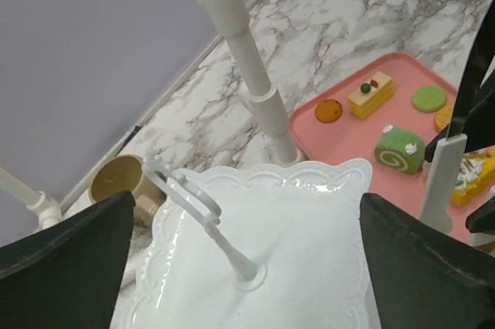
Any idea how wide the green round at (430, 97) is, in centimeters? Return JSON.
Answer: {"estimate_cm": 4.4}
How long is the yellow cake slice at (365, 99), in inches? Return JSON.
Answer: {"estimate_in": 2.8}
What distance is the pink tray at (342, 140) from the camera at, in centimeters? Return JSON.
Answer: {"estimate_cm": 60.2}
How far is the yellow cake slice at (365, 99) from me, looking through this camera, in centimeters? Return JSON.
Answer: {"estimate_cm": 58.8}
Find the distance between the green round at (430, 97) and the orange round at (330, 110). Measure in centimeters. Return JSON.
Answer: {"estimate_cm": 14.2}
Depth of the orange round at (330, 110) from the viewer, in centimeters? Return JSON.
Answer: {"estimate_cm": 63.3}
